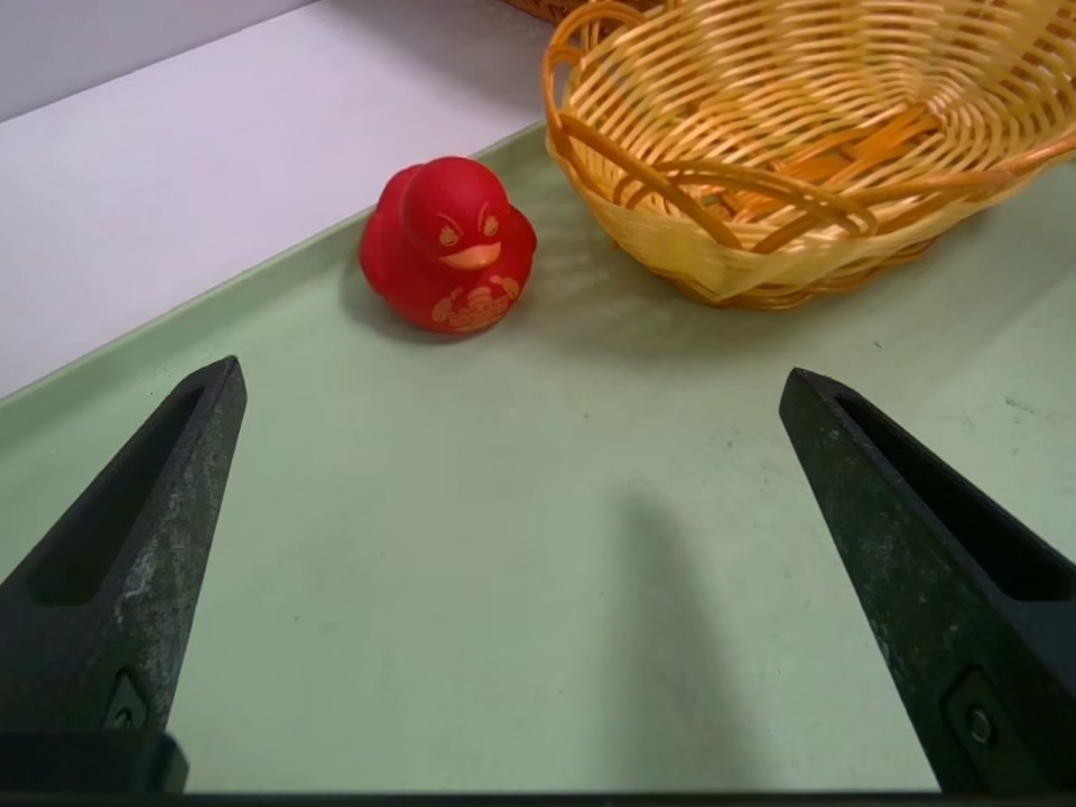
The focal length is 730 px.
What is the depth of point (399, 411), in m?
0.18
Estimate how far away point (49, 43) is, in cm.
27.7
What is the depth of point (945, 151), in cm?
20.7
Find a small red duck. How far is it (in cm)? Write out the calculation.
Position in the image: (450, 239)
Edges: (412, 321), (488, 169)
Apparent span = sqrt((488 - 412)**2 + (321 - 169)**2) = 170 px
True span ~ 4.2 cm
Depth = focal length * true span / apparent span = 730 * 4.2 / 170 = 18.0 cm
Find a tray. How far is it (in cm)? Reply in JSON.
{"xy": [529, 603], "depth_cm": 14.9}
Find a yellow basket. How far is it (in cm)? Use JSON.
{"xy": [788, 132], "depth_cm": 21.7}
